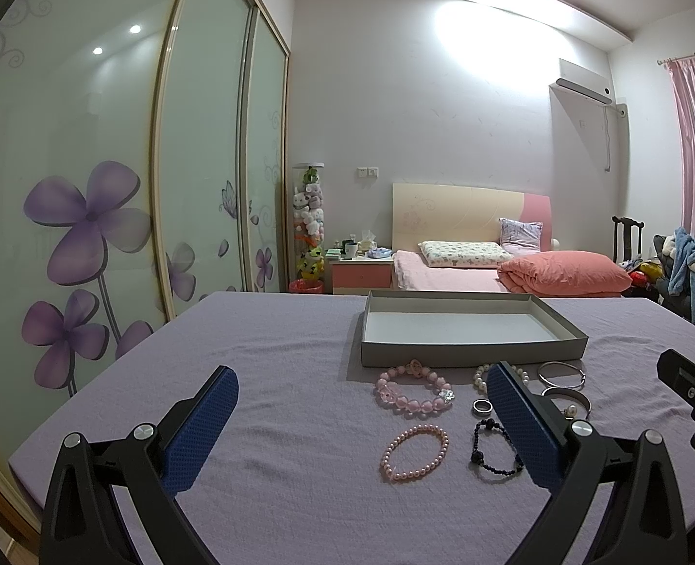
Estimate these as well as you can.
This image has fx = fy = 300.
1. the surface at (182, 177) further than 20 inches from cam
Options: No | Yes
Yes
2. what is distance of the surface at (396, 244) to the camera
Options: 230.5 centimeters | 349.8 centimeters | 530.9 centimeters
230.5 centimeters
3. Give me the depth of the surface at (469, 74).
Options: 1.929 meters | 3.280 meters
1.929 meters
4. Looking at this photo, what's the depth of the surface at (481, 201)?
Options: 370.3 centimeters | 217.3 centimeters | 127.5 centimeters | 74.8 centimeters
217.3 centimeters
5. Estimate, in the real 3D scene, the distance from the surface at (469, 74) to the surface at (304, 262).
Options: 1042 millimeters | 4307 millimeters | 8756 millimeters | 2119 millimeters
2119 millimeters
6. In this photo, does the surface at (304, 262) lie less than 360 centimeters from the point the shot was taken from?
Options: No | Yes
Yes
